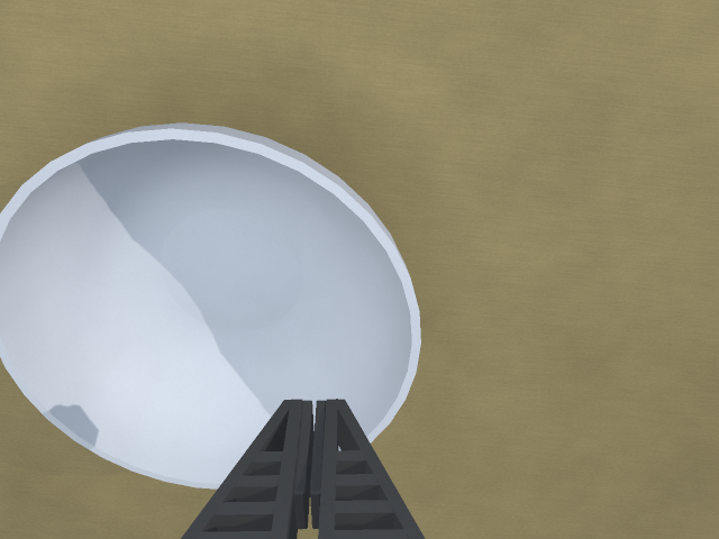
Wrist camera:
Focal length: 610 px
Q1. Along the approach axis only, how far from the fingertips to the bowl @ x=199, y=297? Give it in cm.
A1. 9.1 cm

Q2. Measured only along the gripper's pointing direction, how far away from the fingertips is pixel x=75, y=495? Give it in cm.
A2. 9.8 cm

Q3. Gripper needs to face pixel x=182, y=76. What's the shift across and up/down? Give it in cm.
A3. Left 4.7 cm, up 6.5 cm

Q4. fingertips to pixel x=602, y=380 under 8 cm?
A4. No

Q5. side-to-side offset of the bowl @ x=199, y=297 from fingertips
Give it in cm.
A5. Left 5.2 cm

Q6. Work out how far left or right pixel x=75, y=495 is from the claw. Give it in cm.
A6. Left 13.2 cm

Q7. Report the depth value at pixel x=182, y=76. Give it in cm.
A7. 20.7 cm

